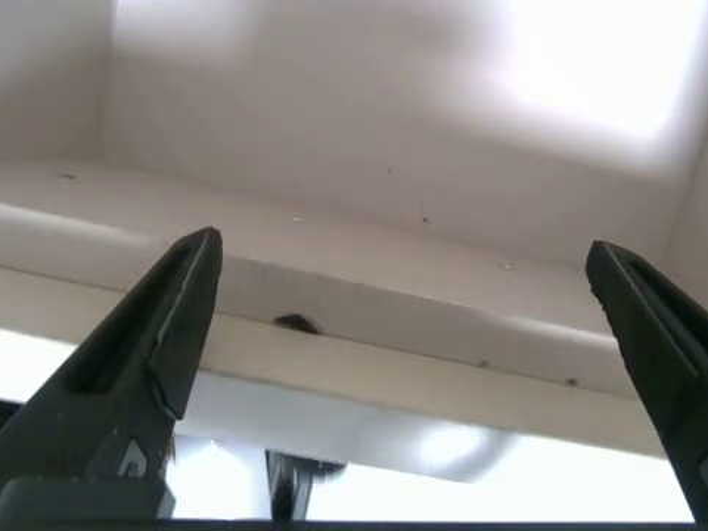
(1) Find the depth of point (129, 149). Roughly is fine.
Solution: 27 centimetres
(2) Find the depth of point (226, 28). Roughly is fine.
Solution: 26 centimetres
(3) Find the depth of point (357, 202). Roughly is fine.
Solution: 28 centimetres
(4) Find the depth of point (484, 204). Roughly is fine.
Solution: 28 centimetres
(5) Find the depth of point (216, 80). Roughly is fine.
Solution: 27 centimetres
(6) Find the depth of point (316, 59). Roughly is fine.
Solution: 27 centimetres
